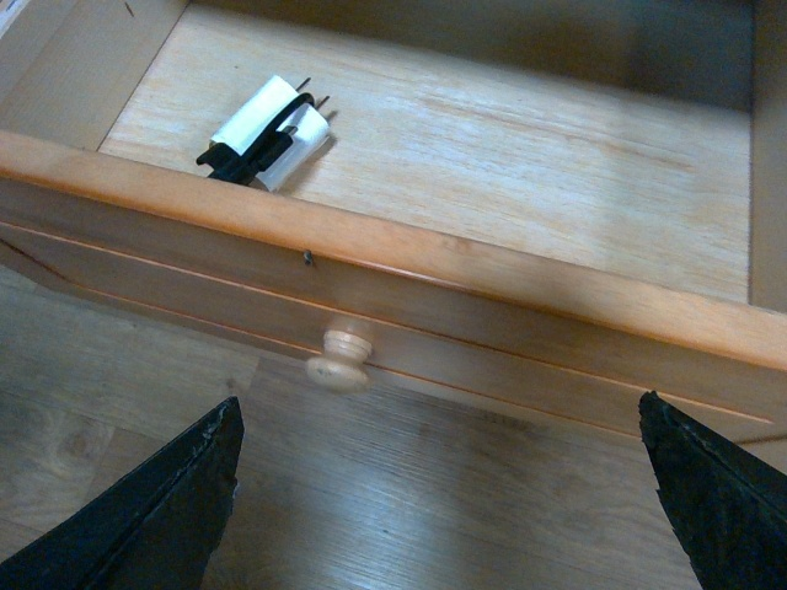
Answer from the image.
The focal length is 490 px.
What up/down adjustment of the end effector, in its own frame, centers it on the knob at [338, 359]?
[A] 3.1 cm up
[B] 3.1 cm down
B
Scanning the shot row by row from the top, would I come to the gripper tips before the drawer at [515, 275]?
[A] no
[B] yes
A
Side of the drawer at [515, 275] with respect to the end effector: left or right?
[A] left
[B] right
B
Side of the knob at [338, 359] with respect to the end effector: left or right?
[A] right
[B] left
B
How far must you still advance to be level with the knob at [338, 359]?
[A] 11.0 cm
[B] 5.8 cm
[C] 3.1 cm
B
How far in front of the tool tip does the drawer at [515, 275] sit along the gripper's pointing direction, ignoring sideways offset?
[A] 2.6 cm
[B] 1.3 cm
A
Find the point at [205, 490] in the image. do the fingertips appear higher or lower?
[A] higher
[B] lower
A
